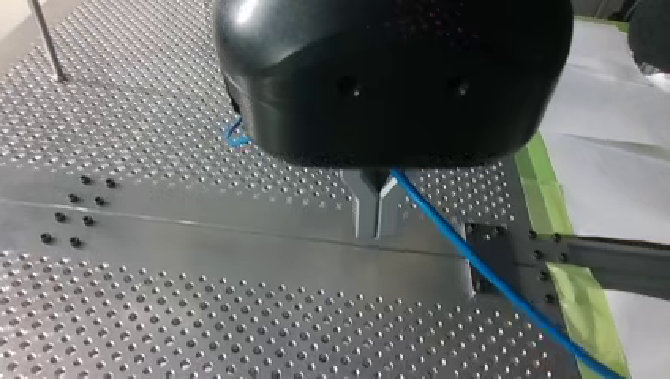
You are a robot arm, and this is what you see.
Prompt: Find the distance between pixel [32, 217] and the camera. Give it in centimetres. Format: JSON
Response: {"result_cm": 51.7}

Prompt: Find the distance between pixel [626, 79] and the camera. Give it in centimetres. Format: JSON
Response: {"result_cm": 89.8}

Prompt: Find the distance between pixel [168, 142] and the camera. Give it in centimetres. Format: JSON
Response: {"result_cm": 62.1}

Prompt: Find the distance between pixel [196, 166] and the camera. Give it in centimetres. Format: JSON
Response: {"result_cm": 59.6}

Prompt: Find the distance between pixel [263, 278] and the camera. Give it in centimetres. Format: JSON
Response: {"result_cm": 49.2}

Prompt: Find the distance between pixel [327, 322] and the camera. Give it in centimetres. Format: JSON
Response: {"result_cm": 46.8}

